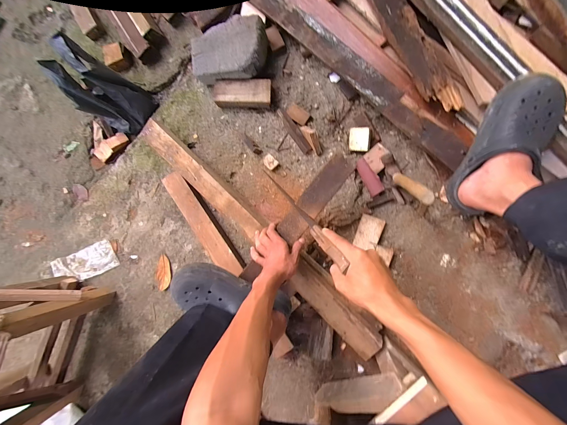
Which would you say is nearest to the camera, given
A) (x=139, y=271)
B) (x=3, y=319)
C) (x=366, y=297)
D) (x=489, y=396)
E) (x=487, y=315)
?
(x=489, y=396)

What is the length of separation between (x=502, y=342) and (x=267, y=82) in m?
0.882

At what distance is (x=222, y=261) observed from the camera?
0.694 metres

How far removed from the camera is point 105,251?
791 mm

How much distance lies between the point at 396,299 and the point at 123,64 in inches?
38.47

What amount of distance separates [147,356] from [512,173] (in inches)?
26.06

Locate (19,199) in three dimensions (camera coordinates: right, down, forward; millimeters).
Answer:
(-888, -43, 862)

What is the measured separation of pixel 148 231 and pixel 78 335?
38.5 centimetres

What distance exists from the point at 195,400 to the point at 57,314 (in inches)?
24.49

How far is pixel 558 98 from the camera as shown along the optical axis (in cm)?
44.9

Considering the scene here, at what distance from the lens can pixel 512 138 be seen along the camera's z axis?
459 millimetres

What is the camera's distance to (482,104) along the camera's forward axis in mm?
562

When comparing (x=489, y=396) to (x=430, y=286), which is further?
(x=430, y=286)

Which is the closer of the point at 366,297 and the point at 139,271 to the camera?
the point at 366,297

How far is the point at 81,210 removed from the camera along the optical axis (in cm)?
82.1

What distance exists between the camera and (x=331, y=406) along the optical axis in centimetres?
60.0

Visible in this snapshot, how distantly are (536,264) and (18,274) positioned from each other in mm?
1510

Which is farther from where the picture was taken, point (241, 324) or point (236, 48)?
point (236, 48)

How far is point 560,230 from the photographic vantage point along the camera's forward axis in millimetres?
377

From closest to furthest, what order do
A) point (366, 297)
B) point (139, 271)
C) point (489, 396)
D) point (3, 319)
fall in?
point (489, 396), point (366, 297), point (3, 319), point (139, 271)

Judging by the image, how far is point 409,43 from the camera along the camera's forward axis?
22.31 inches

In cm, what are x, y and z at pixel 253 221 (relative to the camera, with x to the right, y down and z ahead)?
(-7.3, 2.2, 63.4)

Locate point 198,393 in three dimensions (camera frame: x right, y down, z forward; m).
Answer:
(-0.094, 0.201, 0.284)
